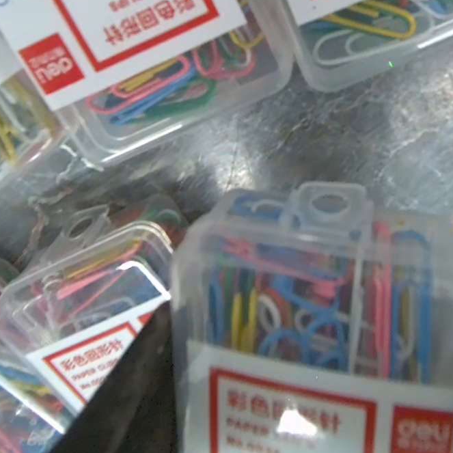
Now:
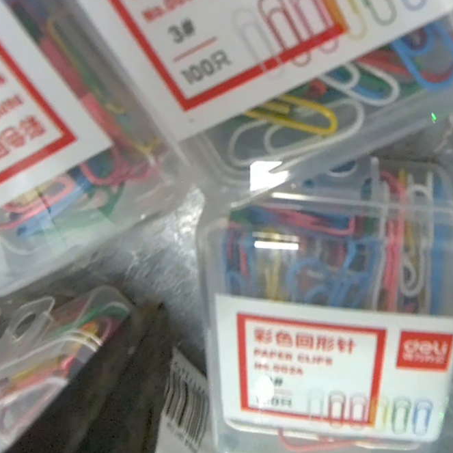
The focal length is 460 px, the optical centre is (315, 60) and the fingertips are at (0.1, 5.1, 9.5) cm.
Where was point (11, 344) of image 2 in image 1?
[69, 242]
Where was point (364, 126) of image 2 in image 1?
[431, 35]
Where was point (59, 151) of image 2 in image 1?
[201, 25]
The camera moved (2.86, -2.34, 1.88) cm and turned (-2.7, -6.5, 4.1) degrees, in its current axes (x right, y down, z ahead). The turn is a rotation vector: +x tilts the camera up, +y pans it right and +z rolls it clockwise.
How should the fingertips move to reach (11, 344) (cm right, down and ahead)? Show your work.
Match in image 1: (69, 242)
Lens distortion: small
Corrected for the turn = (69, 242) rotated by (2.7, 6.5, -4.1) degrees = (148, 223)
Shift in x = 148 - 11 = 137 px
Pixels from centre = 148 - 315 = -167 px
Depth = (focal length · move right - pixels from centre · move ahead) / shift = (460 · 2.86 - (-167) · 1.88) / 137 = (1315.6 - (-313.96)) / 137 = 1629.56 / 137 = 11.9 cm
Right of the camera ≈ -7.9 cm
Down from the camera ≈ 6.8 cm
Offset = (right, down, depth) - fingertips = (-7.9, 6.8, 11.9) - (0.1, 5.1, 9.5) = (-8.0, 1.7, 2.4) cm
Between the fingers? no
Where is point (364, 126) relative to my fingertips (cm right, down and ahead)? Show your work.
Match in image 1: (431, 35)
Lens distortion: small
Corrected for the turn = (431, 35) rotated by (2.7, 6.5, -4.1) degrees = (486, 1)
Shift in y = 1 - 126 = -125 px
Pixels from centre = 1 - 60 = -59 px
Depth = (focal length · move down - pixels from centre · move ahead) / shift = (460 · (-2.34) - (-59) · 1.88) / (-125) = (-1076.4 - (-110.92)) / (-125) = -965.48 / (-125) = 7.7 cm
Right of the camera = (x - centre x) · depth / focal length = (364 - 315) · 7.7 / 460 = 0.8 cm
Down from the camera = (y - centre y) · depth / focal length = (126 - 60) · 7.7 / 460 = 1.1 cm
Offset = (right, down, depth) - fingertips = (0.8, 1.1, 7.7) - (0.1, 5.1, 9.5) = (0.7, -4.0, -1.8) cm
Between the fingers? no
